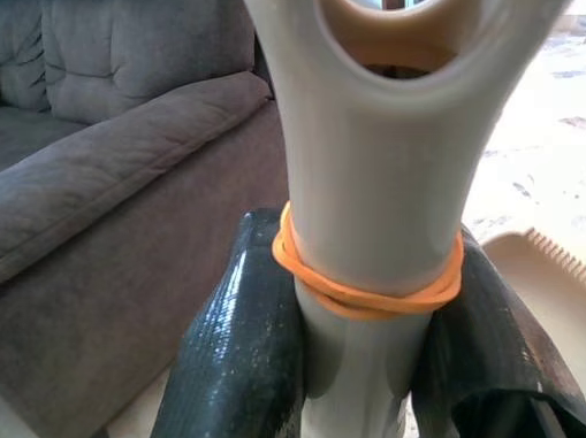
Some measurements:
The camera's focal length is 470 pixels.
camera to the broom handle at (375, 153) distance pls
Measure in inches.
2.6 inches or so.
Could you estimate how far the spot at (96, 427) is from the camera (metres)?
About 0.830 metres from the camera.
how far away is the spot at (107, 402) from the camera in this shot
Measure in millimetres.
Around 826 millimetres.
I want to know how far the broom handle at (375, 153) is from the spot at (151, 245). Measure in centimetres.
It's about 78.2 centimetres.
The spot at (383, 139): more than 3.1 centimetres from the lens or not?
yes
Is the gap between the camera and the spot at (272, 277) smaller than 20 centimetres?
yes
